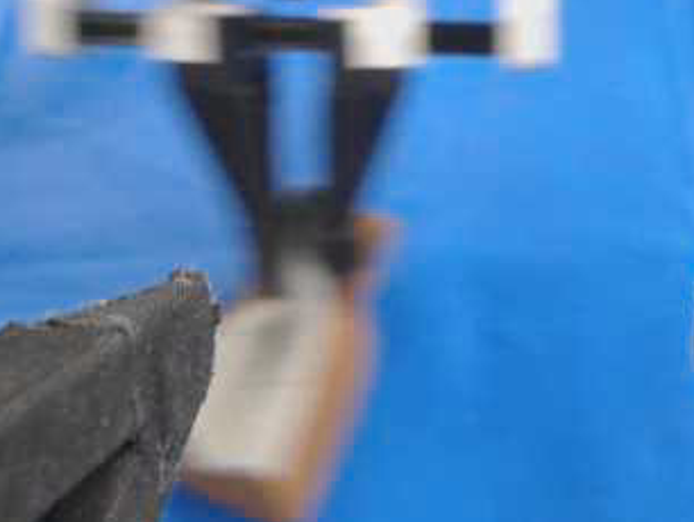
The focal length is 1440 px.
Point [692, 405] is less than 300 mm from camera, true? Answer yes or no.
no
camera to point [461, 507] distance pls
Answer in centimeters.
41.6
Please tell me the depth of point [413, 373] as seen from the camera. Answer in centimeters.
44.7
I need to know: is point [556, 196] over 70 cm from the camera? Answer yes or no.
no
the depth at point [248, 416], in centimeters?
39.7
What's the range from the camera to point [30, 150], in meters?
0.534
